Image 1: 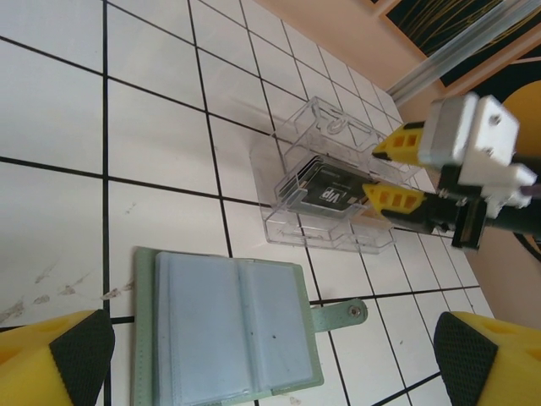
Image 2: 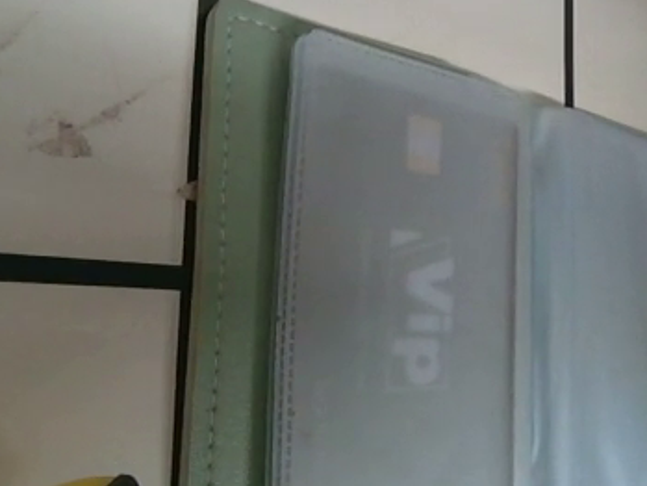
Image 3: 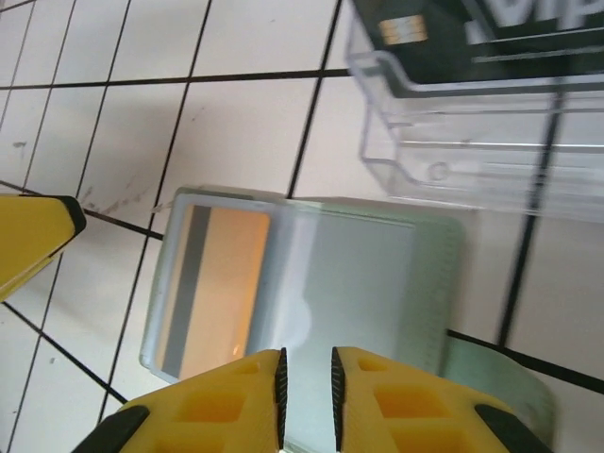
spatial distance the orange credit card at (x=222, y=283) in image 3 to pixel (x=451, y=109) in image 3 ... 125 millimetres
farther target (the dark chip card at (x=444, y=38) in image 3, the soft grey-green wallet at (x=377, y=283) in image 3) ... the soft grey-green wallet
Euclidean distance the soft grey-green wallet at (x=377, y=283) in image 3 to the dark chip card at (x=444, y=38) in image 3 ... 84 millimetres
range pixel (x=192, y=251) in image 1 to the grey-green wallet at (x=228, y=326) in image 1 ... 62 millimetres
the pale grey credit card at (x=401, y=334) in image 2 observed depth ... 137 millimetres
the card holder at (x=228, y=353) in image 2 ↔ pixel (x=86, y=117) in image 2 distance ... 43 millimetres
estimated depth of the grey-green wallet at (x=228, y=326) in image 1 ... 237 millimetres
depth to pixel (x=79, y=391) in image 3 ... 245 millimetres
